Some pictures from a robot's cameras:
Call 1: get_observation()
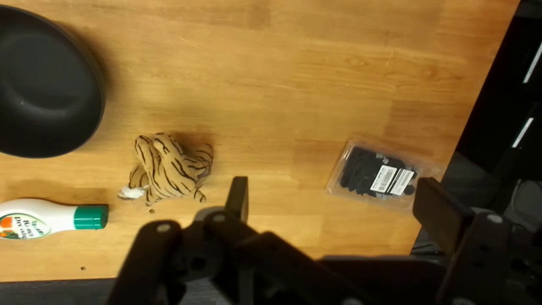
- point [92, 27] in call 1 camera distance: 376mm
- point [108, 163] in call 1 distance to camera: 464mm
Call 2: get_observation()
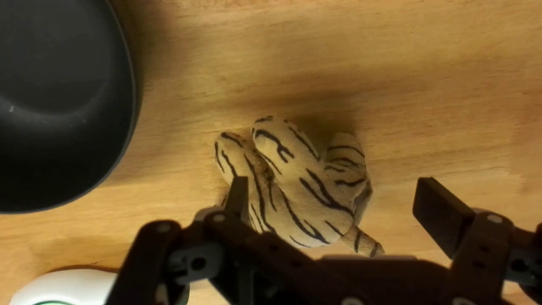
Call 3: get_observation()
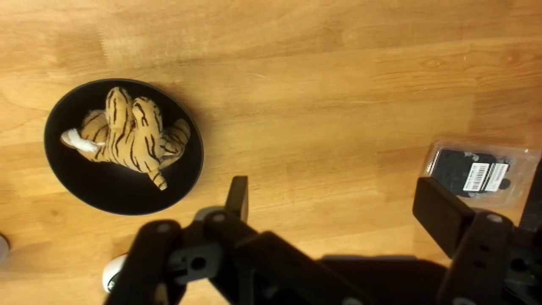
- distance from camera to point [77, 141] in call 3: 352mm
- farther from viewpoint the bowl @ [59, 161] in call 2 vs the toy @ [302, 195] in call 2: The bowl
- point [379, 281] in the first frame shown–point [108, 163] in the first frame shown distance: 466mm
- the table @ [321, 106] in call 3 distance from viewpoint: 435mm
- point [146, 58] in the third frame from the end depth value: 401mm
